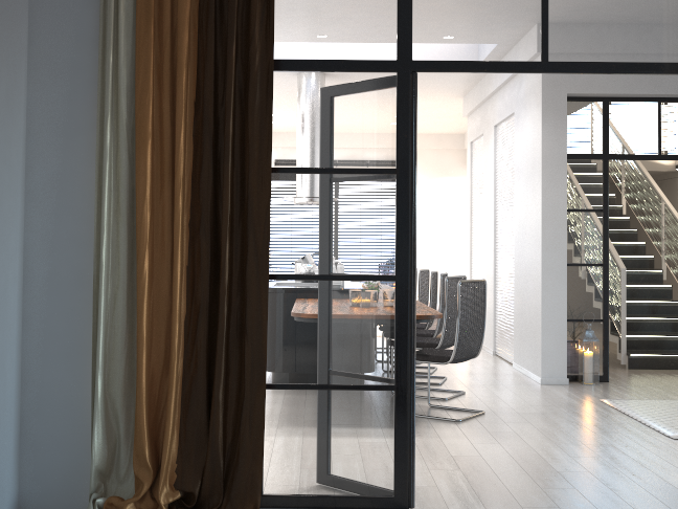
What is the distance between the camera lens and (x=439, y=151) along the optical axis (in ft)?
55.9

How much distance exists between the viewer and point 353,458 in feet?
14.7

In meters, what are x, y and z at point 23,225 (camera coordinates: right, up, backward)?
(-1.45, 0.13, -4.21)

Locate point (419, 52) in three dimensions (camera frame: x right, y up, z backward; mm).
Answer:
(388, 976, -4472)

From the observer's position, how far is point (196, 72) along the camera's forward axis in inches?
164

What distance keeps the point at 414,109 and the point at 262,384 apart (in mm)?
1502

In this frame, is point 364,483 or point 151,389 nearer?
point 151,389

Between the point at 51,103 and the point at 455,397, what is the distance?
15.4 ft

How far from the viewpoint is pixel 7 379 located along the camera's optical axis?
404 centimetres

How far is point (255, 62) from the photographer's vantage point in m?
4.09

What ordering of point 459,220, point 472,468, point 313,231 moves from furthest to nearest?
point 459,220 → point 472,468 → point 313,231

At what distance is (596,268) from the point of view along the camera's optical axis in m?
8.90

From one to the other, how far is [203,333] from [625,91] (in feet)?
19.5

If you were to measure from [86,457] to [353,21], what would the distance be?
2.40 meters

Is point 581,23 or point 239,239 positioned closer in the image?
point 239,239

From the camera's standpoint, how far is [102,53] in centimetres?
417

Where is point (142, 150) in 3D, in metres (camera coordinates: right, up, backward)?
(-0.88, 0.47, -4.12)

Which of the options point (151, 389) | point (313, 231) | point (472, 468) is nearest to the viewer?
point (151, 389)

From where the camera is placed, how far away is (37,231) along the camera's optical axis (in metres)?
4.21

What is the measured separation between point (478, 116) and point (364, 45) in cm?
782

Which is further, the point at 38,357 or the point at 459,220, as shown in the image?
the point at 459,220

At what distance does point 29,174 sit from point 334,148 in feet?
4.69

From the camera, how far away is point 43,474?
4222 millimetres
